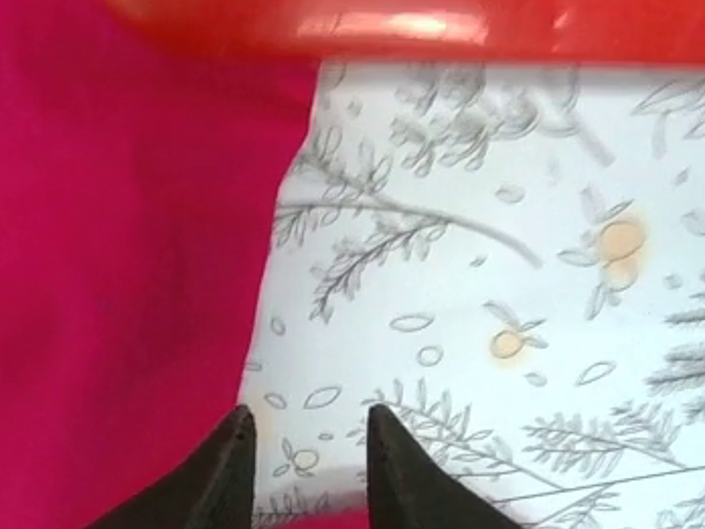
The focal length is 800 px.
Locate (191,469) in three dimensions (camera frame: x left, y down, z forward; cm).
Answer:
(2.2, 2.8, 10.7)

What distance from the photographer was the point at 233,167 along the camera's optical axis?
200 mm

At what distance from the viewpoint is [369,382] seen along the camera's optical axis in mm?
219

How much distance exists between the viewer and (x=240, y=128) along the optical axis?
0.198 metres

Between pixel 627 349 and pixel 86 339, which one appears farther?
pixel 627 349

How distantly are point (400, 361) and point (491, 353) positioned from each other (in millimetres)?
26

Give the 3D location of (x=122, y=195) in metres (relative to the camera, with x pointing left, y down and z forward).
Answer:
(0.057, -0.017, 0.195)

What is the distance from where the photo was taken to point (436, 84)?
20.7cm

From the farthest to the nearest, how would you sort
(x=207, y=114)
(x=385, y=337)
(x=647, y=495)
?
(x=647, y=495)
(x=385, y=337)
(x=207, y=114)

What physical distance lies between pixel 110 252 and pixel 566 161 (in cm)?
12.2

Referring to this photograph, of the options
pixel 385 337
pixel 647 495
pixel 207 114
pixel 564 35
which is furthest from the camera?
pixel 647 495

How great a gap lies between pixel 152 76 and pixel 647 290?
0.480 feet

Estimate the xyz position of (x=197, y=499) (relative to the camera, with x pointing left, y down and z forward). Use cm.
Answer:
(1.9, 2.9, 9.5)

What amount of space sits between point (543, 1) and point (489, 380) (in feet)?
0.405

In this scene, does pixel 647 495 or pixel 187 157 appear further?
pixel 647 495

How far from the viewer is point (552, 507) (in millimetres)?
238

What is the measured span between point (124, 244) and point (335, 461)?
8.3 centimetres

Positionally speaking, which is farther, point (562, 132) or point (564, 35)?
point (562, 132)

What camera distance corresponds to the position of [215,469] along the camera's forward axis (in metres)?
0.107

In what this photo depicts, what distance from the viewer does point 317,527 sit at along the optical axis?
0.219 metres

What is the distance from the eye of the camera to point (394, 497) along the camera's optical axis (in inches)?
3.92

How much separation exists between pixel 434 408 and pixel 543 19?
12.5cm

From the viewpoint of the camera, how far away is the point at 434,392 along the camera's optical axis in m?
0.223
